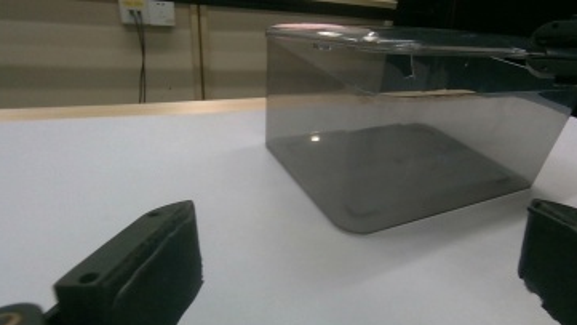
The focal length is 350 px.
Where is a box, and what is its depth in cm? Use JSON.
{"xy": [416, 122], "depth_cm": 20.4}
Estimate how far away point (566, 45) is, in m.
0.210
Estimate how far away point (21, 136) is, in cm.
29.2
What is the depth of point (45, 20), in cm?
108.0
